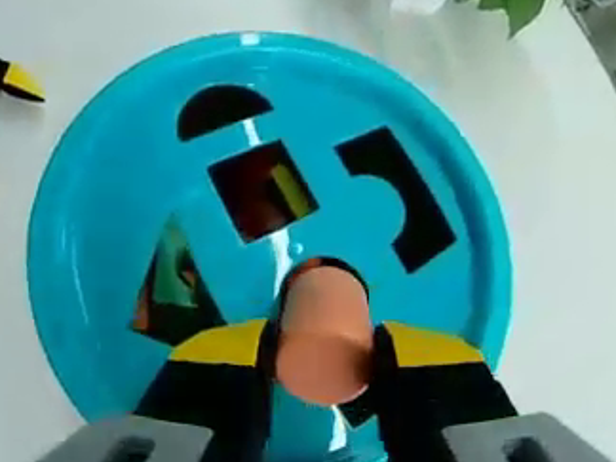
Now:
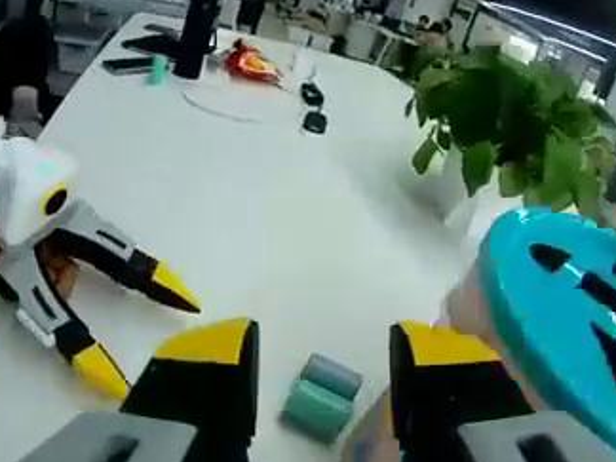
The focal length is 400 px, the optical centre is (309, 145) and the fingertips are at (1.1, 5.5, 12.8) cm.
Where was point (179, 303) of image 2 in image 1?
[28, 95]
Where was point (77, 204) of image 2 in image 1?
out of view
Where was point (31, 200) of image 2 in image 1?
out of view
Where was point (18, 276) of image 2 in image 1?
out of view
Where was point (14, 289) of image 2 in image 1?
out of view
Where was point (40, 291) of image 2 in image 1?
out of view
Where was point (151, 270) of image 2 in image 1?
[2, 74]
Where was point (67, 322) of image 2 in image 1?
out of view
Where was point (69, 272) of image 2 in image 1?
out of view
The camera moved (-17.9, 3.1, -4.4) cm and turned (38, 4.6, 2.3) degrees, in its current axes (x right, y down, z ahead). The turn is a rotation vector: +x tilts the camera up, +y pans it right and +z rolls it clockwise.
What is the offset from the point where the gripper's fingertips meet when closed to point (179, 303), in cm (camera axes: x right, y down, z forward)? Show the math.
In image 1: (28, 95)
Lens distortion: too large to triangulate
Depth ≈ 28.9 cm
Right of the camera ≈ -10.4 cm
Down from the camera ≈ 12.6 cm
Offset = (right, down, depth) - fingertips = (-10.4, 12.6, 28.9) - (1.1, 5.5, 12.8) = (-11.5, 7.1, 16.1) cm
Would closing now pinch that exact spot? no
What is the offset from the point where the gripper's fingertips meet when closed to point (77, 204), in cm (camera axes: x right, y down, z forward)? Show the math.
In image 1: out of view, so can't triangulate
Depth ≈ 27.9 cm
Right of the camera ≈ -18.7 cm
Down from the camera ≈ 4.8 cm
Offset = (right, down, depth) - fingertips = (-18.7, 4.8, 27.9) - (1.1, 5.5, 12.8) = (-19.8, -0.7, 15.1) cm
Would closing now pinch that exact spot? no
